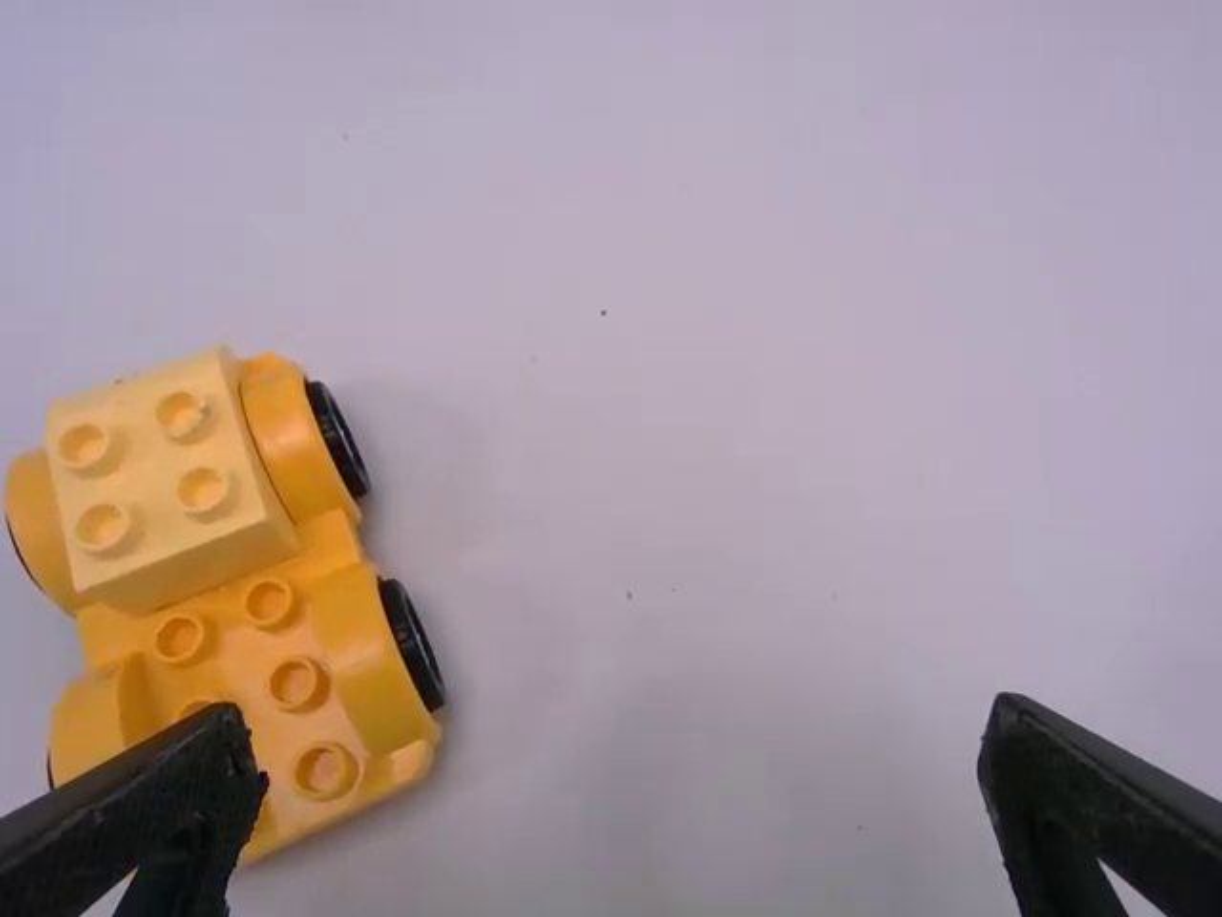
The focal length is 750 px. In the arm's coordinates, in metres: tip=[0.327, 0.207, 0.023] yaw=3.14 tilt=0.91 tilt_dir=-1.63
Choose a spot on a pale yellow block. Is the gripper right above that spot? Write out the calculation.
Pale yellow block: pixel (172, 511)
Spot straight below the gripper: (597, 775)
Gap right in the image ≈ -0.075 m
Gap up in the image ≈ 0.039 m
Image right, in the arm's axes = (cos(yaw), sin(yaw)) = (cos(3.14), sin(3.14)) = (-1.000, 0.002)
Image up, in the arm's axes = (-sin(yaw), cos(yaw)) = (-0.002, -1.000)
Move = gap right × image right + gap up × image up = -0.075 × (-1.000, 0.002) + 0.039 × (-0.002, -1.000) = (0.075, -0.039) m
Goal = tip + move = (0.327, 0.207) + (0.075, -0.039) = (0.402, 0.168) m
Length of the move = √(0.075² + (-0.039)²) = 0.085 m
Lined up (within 0.02 m)? 0.085 ≥ 0.02, so no
